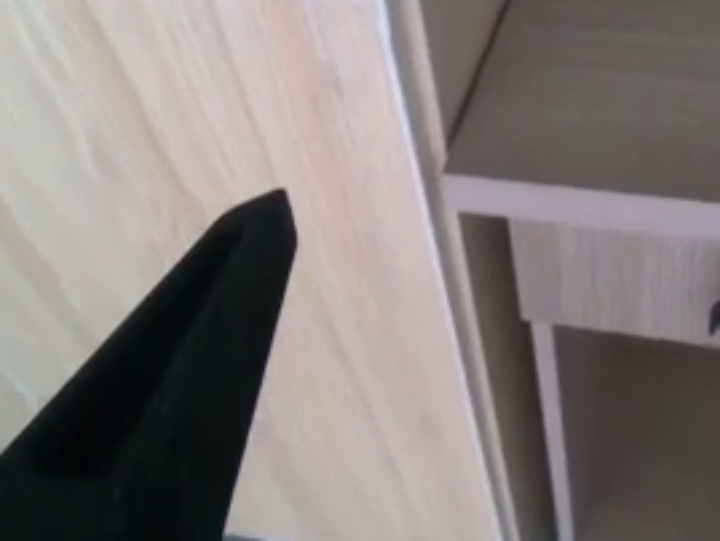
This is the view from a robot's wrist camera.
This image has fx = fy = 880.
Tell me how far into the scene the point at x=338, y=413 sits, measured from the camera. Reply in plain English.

The point at x=338, y=413 appears at a camera distance of 69.0 cm.

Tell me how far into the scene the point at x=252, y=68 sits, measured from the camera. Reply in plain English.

The point at x=252, y=68 appears at a camera distance of 43.0 cm.

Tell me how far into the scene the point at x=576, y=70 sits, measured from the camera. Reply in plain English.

The point at x=576, y=70 appears at a camera distance of 47.6 cm.

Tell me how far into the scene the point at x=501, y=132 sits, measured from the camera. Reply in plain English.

The point at x=501, y=132 appears at a camera distance of 45.8 cm.

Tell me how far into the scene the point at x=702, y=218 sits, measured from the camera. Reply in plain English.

The point at x=702, y=218 appears at a camera distance of 40.3 cm.

